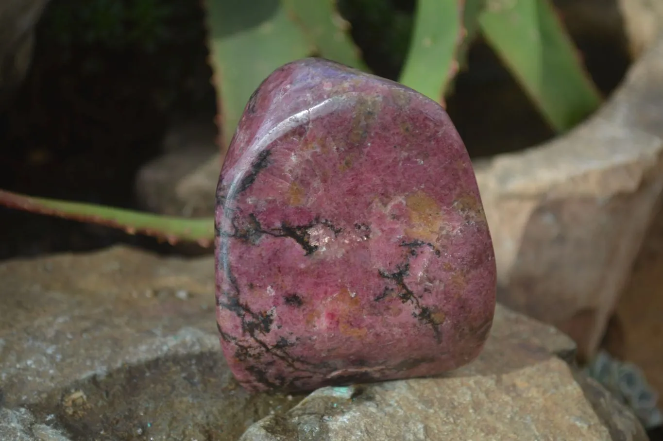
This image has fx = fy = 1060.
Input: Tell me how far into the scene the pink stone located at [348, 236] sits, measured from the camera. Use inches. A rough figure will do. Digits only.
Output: 13
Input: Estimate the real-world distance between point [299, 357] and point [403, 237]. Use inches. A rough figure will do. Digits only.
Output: 2
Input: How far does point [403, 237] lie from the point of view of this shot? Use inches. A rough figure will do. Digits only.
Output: 13
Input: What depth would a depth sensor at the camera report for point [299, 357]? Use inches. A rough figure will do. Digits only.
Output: 13
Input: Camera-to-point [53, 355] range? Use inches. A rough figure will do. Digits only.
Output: 14
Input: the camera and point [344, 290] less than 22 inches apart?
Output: yep
